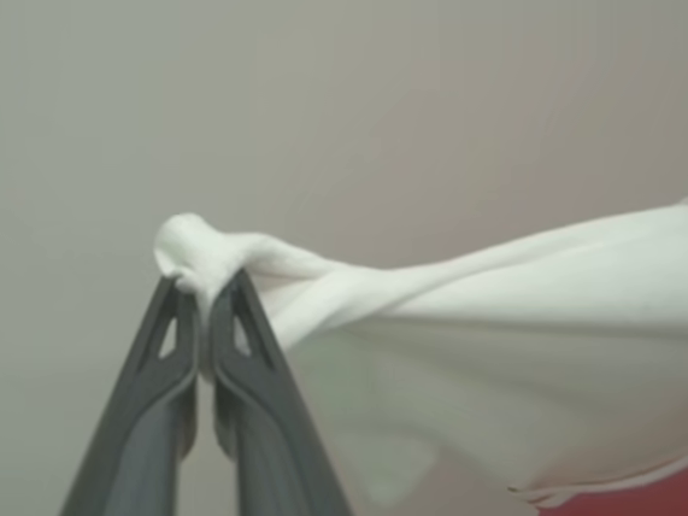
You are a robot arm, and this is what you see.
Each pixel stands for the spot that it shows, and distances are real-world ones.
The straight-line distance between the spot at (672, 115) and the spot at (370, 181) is fifteen centimetres.
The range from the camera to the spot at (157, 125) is twenty-seven centimetres.
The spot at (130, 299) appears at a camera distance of thirty centimetres.
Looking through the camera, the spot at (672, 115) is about thirty-four centimetres away.
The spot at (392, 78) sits twenty-nine centimetres from the camera.
